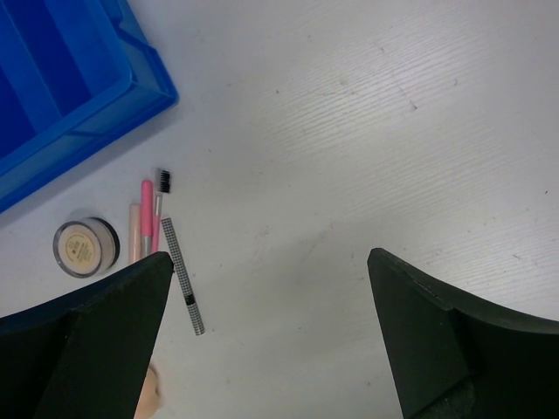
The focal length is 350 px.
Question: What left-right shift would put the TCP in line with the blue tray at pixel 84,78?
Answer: 19.1 centimetres to the left.

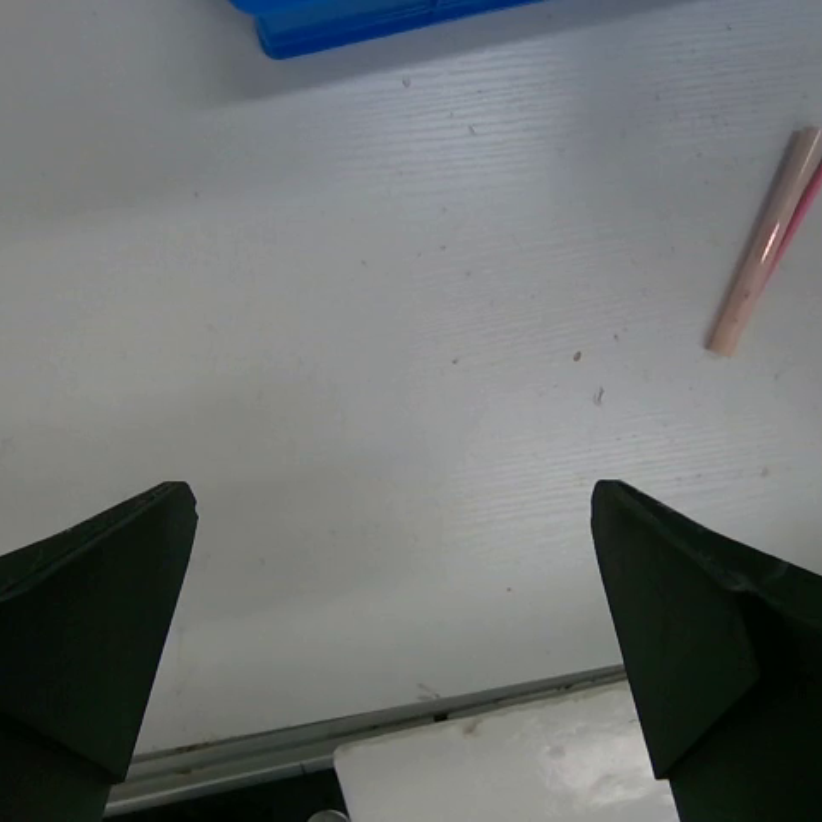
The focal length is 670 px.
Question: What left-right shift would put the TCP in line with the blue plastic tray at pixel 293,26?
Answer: 4.8 centimetres to the left.

